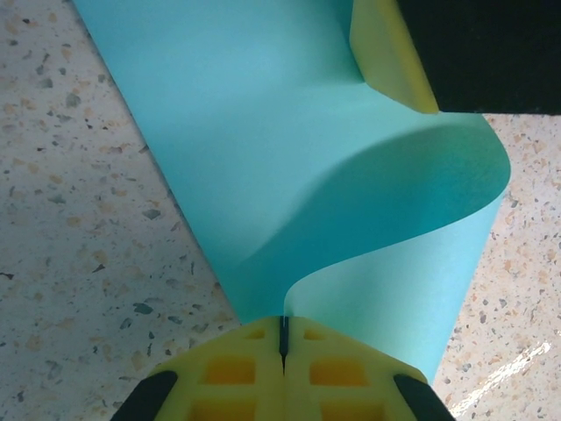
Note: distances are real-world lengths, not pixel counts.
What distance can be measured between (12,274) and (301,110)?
0.089 meters

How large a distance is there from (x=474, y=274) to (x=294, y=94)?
89 mm

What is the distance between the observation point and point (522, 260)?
0.124m

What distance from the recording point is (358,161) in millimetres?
105

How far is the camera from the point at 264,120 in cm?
9.8

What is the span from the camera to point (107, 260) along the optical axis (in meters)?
0.092

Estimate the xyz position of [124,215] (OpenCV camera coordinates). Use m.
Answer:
(-0.042, 0.001, 0.092)

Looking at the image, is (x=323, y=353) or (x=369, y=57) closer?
(x=323, y=353)

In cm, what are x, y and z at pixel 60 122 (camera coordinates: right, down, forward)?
(-5.7, -2.3, 8.7)

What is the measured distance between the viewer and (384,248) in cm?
10.2

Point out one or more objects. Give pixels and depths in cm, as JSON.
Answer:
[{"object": "sheet", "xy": [263, 158], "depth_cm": 9.9}]

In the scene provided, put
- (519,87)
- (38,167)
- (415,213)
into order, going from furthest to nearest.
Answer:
(415,213) → (38,167) → (519,87)

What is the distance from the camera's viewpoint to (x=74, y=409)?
3.63 inches

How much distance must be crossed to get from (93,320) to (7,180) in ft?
0.138

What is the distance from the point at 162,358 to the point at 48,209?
0.051 meters

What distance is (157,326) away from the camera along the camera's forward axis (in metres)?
0.096

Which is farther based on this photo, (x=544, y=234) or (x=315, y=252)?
(x=544, y=234)

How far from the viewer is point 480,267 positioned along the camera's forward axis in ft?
0.395
